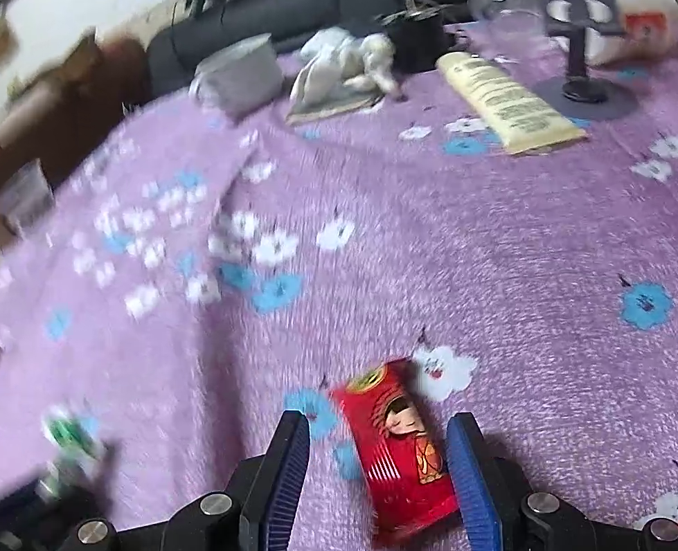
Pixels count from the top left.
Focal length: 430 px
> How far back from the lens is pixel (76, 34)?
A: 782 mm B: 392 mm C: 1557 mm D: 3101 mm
C: 1557 mm
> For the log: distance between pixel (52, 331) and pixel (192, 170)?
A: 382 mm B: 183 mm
B: 183 mm
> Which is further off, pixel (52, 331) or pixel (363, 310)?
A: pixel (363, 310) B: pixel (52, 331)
B: pixel (52, 331)
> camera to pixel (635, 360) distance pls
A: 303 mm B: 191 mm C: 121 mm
C: 121 mm
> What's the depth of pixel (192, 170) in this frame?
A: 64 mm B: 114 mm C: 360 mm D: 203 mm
C: 360 mm
